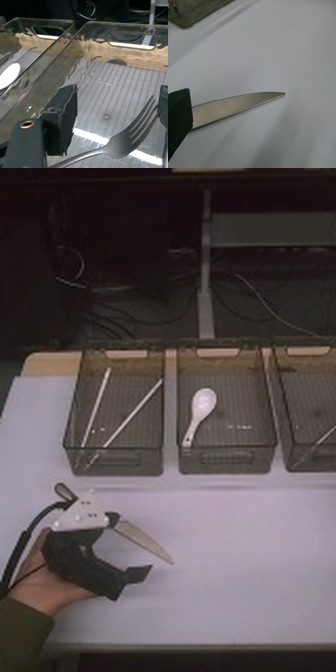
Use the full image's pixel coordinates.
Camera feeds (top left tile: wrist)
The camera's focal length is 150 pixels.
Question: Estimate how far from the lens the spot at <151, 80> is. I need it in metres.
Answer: 0.238

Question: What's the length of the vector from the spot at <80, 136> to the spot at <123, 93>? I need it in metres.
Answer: 0.091

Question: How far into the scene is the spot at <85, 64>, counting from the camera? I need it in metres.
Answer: 0.289

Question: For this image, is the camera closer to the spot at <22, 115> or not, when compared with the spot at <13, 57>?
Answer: Yep

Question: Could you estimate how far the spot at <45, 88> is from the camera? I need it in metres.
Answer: 0.210

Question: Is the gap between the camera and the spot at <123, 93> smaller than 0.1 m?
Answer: Nope

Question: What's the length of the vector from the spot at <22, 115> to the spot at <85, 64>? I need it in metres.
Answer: 0.148

